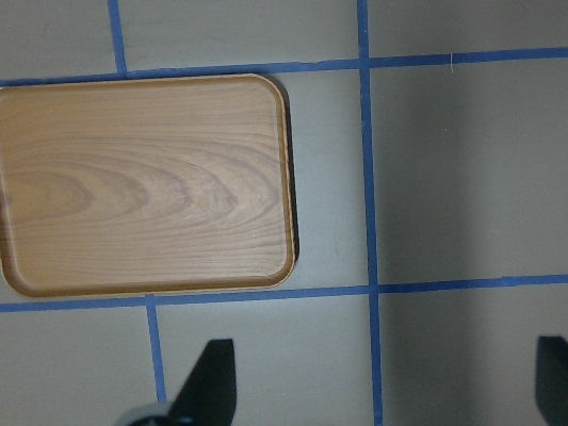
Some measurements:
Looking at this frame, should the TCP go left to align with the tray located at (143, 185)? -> yep
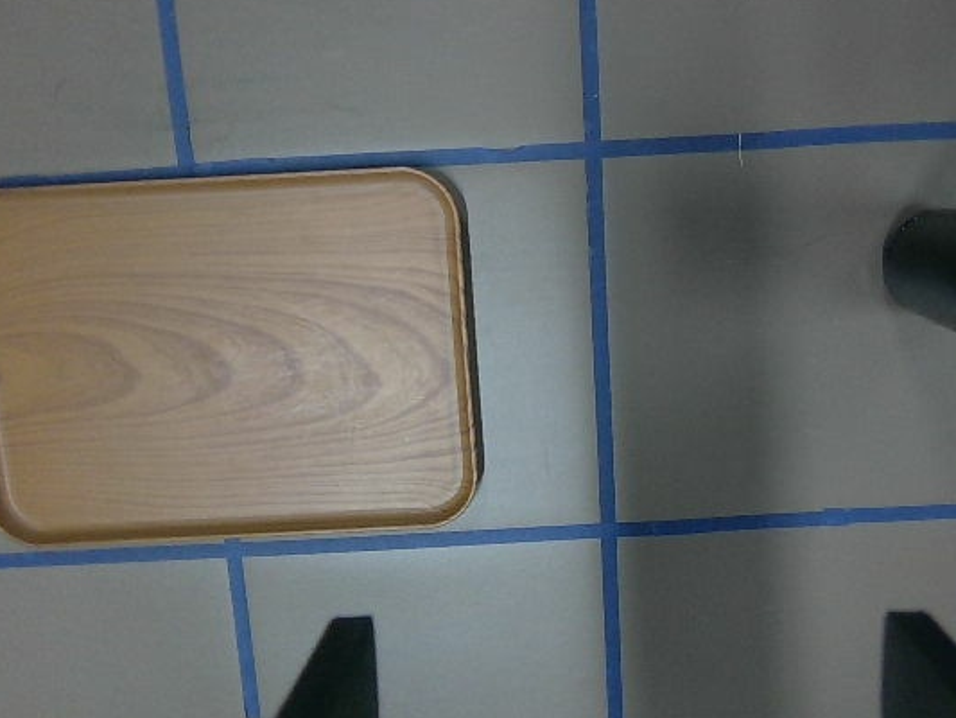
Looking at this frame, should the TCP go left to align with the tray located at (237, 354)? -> yep
